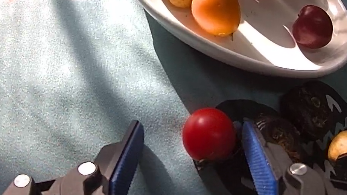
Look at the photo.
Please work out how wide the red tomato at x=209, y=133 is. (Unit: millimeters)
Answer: ~30 millimeters
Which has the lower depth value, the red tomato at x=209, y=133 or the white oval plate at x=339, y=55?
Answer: the red tomato
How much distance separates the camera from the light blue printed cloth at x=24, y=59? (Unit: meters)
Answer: ~0.13 meters
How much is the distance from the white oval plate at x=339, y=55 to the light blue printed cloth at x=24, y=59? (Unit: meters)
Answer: ~0.25 meters
